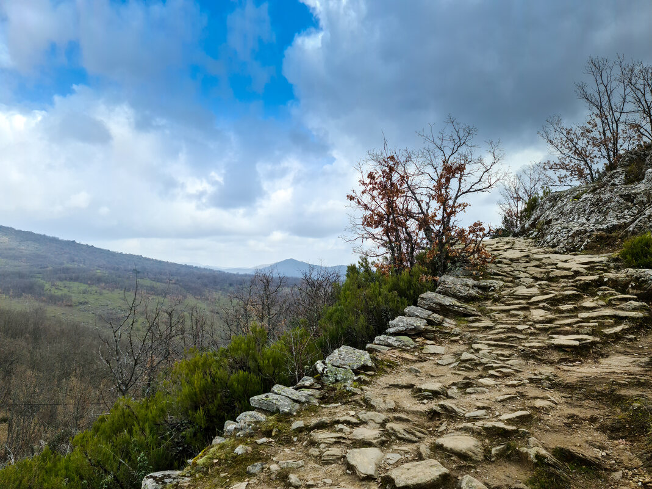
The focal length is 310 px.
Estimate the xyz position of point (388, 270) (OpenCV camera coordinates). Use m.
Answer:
(1.74, 0.72, 8.77)

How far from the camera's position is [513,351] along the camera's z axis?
461 centimetres

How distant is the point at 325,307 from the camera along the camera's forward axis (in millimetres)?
7805

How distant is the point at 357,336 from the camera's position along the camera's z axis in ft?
19.6

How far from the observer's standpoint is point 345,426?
301cm

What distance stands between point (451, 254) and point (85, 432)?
832 centimetres

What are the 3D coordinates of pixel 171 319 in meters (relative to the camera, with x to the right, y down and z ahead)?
(-8.39, 4.08, 17.03)

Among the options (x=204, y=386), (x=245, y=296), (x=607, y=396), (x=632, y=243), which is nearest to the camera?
(x=607, y=396)

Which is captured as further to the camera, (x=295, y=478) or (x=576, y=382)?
(x=576, y=382)

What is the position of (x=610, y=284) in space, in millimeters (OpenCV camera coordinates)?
(5532, 770, 6086)

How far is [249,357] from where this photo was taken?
15.0 feet

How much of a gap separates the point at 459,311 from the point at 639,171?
9.22m

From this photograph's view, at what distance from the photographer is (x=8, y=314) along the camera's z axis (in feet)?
235

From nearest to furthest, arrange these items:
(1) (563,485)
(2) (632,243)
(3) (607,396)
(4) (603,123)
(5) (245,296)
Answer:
(1) (563,485) → (3) (607,396) → (2) (632,243) → (4) (603,123) → (5) (245,296)

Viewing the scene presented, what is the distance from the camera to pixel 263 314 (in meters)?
15.5

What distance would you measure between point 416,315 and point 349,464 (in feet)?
13.3

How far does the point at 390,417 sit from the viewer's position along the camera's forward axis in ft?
10.3

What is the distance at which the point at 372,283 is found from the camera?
7527 mm

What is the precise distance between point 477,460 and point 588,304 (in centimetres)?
488

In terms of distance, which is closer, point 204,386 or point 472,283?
point 204,386

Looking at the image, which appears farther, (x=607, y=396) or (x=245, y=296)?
(x=245, y=296)

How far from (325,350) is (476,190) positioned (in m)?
6.20

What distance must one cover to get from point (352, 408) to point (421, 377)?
3.94 feet
